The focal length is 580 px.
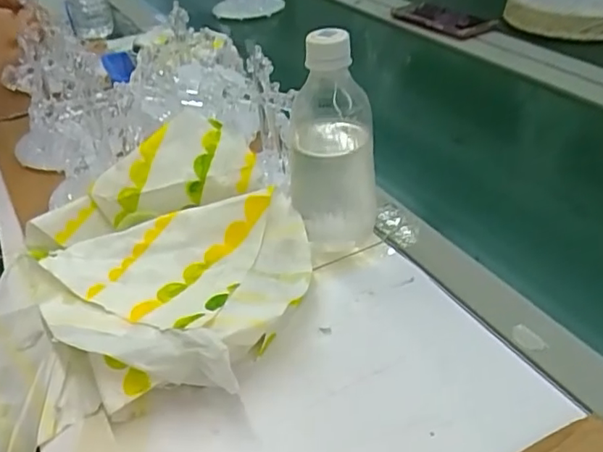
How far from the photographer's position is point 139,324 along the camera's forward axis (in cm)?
38.6

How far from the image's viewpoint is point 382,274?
0.460m

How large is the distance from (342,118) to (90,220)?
23.4 cm

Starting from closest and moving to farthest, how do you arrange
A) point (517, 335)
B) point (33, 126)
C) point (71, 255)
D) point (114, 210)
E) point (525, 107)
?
point (517, 335) < point (71, 255) < point (114, 210) < point (33, 126) < point (525, 107)

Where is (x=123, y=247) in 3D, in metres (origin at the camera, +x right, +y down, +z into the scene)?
(-0.138, 0.017, 0.451)

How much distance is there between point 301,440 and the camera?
0.349m

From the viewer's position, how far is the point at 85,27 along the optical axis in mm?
1009

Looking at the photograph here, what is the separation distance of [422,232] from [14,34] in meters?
0.486

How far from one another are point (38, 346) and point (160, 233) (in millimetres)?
118

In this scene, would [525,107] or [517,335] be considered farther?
[525,107]

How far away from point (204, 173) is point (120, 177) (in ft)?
0.242

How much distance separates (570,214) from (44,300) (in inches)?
17.46

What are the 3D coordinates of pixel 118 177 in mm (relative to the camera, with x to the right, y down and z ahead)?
(-159, -42, 506)

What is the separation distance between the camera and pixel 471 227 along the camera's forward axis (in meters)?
0.553

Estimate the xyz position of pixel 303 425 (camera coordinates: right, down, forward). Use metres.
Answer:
(0.001, 0.122, 0.356)

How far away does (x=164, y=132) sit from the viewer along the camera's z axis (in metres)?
0.506

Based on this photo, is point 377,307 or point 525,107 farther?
point 525,107

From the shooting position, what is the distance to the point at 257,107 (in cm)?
54.8

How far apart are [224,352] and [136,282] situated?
11.8cm

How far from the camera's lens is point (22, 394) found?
38.7 centimetres

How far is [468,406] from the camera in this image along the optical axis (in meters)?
0.358

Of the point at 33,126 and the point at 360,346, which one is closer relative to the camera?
the point at 360,346

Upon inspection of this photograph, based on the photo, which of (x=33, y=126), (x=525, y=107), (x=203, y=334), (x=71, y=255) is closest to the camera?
(x=203, y=334)
